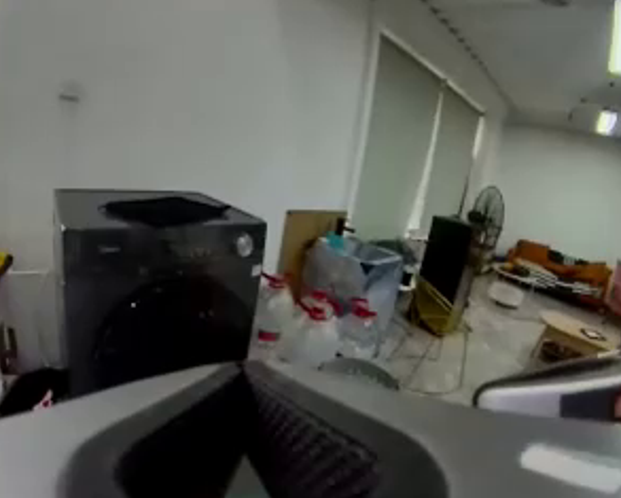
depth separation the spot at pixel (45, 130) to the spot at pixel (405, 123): 2.16 meters
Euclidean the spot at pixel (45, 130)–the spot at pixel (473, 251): 3.11 meters
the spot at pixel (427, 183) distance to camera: 3.79 meters
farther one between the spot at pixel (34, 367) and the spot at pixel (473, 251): the spot at pixel (473, 251)
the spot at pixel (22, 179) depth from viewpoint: 0.90 meters
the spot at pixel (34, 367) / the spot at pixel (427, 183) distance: 3.97 meters
